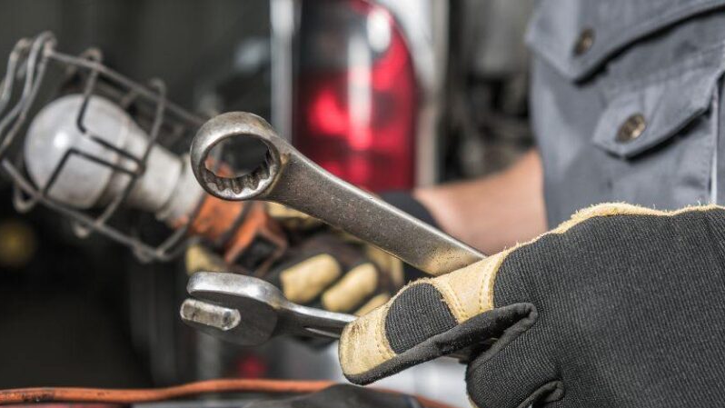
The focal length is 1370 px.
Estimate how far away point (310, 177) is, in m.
0.545
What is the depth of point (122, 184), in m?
0.719
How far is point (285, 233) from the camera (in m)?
0.764
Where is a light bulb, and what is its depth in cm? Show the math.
Pixel: (97, 176)
Edges: (28, 127), (199, 200)
Apparent size = √((199 − 28)² + (200 − 127)²) = 186 px
Real size ≈ 9.6 cm
Depth = focal length × real size / apparent size = 1370 × 9.6 / 186 = 70.7 cm
